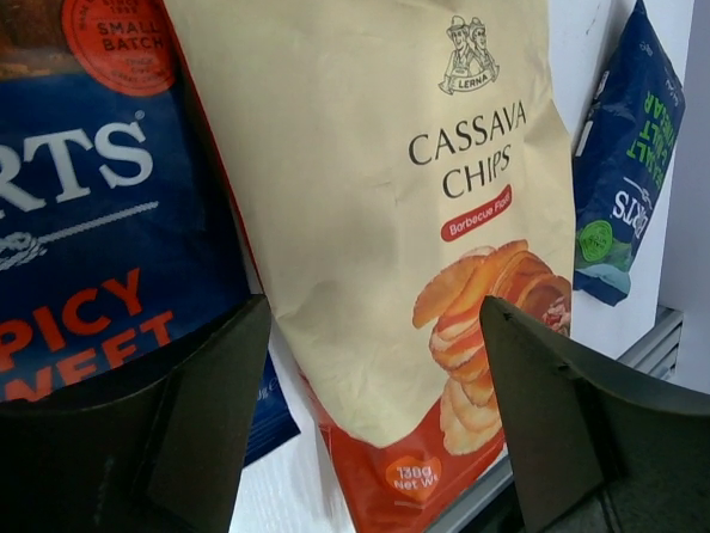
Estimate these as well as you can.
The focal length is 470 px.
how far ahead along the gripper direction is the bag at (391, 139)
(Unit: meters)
0.056

